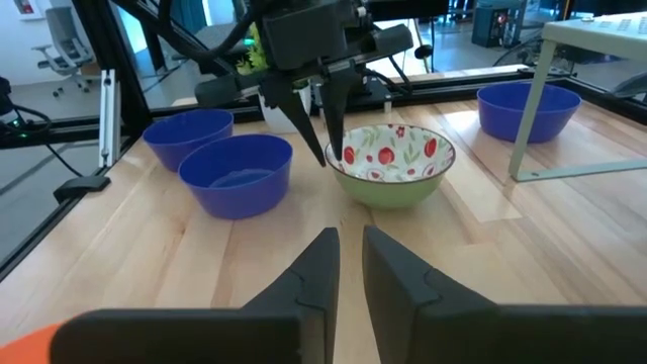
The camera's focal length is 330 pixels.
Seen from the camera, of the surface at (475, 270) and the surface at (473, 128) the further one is the surface at (473, 128).
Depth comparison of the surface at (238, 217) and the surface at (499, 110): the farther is the surface at (499, 110).
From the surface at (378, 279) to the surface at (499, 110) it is 399 mm.
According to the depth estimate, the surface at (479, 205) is 317 mm from the camera.
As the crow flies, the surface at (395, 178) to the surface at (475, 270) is 133 mm.
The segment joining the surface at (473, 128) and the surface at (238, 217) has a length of 345 mm.
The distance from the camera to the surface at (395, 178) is 356 mm.
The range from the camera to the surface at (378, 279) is 86 mm.
